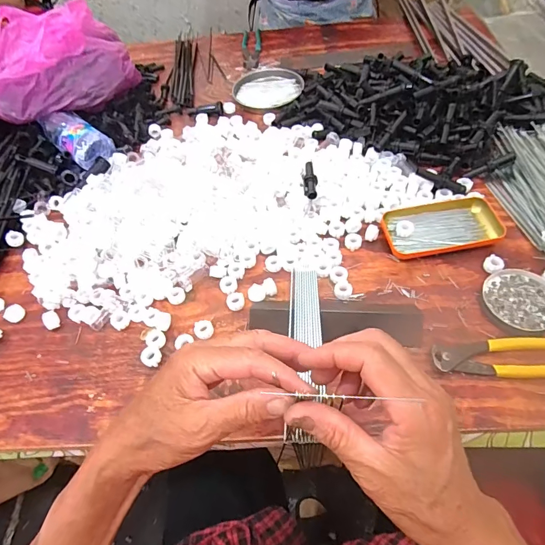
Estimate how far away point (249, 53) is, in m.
0.867
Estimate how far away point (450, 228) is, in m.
0.526
